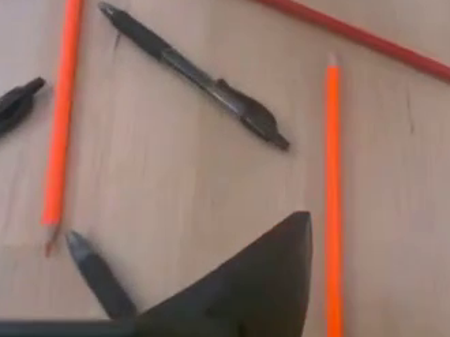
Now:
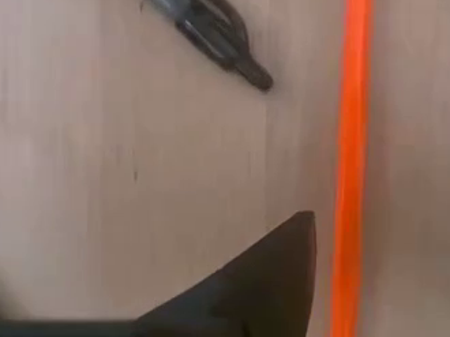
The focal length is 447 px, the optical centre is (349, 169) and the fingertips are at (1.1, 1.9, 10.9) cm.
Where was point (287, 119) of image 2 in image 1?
[297, 168]
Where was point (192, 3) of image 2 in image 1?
[249, 108]
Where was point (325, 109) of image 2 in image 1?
[318, 161]
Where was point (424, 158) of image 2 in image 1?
[376, 187]
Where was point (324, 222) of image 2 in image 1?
[317, 229]
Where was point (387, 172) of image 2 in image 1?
[356, 197]
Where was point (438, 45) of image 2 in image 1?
[376, 126]
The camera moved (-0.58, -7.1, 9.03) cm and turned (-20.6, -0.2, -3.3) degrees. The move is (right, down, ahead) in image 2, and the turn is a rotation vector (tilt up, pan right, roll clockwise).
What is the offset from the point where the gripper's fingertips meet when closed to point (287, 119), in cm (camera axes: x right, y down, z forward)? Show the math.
In image 1: (297, 168)
Lens distortion: small
Corrected for the turn = (297, 168) rotated by (20.6, 0.2, 3.3) degrees = (300, -3)
Shift in y = -3 − 119 = -122 px
Pixels from centre = -3 − 169 = -172 px
Depth = (focal length × move down − pixels from centre × move ahead) / shift = (447 × (-7.1) − (-172) × 9.03) / (-122) = (-3173.7 − (-1553.16)) / (-122) = -1620.54 / (-122) = 13.3 cm
Right of the camera = (x − centre x) × depth / focal length = (287 − 349) × 13.3 / 447 = -1.8 cm
Down from the camera = (y − centre y) × depth / focal length = (119 − 169) × 13.3 / 447 = -1.5 cm
Offset = (right, down, depth) − fingertips = (-1.8, -1.5, 13.3) − (1.1, 1.9, 10.9) = (-2.9, -3.4, 2.4) cm
Between the fingers? no
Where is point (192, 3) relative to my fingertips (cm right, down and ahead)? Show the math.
In image 1: (249, 108)
Lens distortion: small
Corrected for the turn = (249, 108) rotated by (20.6, 0.2, 3.3) degrees = (247, -79)
Shift in y = -79 − 3 = -82 px
Pixels from centre = -79 − 169 = -248 px
Depth = (focal length × move down − pixels from centre × move ahead) / shift = (447 × (-7.1) − (-248) × 9.03) / (-82) = (-3173.7 − (-2239.44)) / (-82) = -934.26 / (-82) = 11.4 cm
Right of the camera = (x − centre x) × depth / focal length = (192 − 349) × 11.4 / 447 = -4.0 cm
Down from the camera = (y − centre y) × depth / focal length = (3 − 169) × 11.4 / 447 = -4.2 cm
Offset = (right, down, depth) − fingertips = (-4.0, -4.2, 11.4) − (1.1, 1.9, 10.9) = (-5.1, -6.1, 0.5) cm
Between the fingers? no
